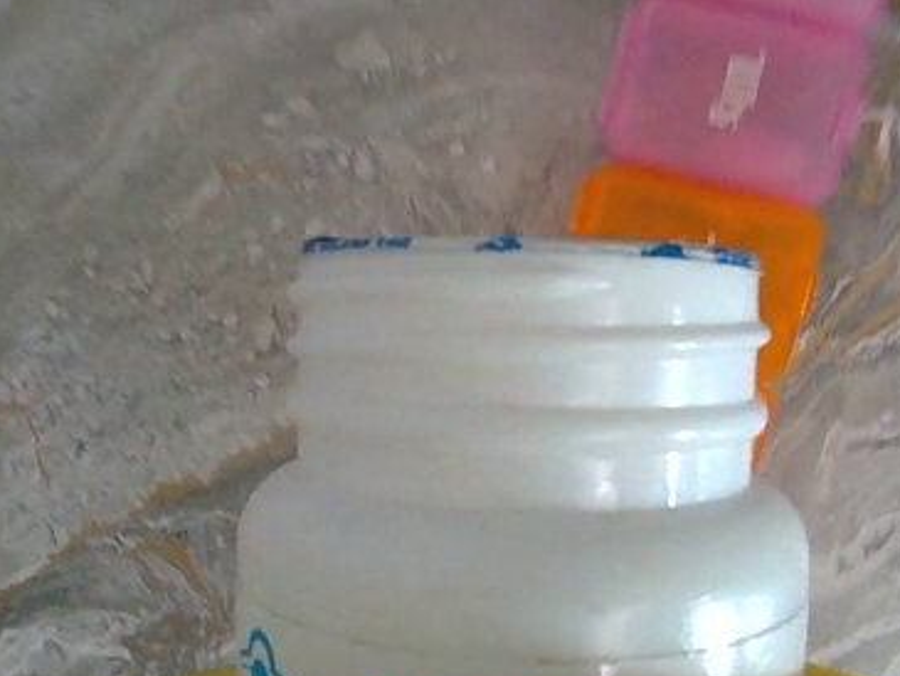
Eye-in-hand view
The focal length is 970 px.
the container aperture needed: 2.7 centimetres
longest side of the container: 4.0 centimetres
distance between the uncapped white bottle at (533, 502) and the container at (743, 80): 11.6 centimetres
the uncapped white bottle depth: 5.9 centimetres
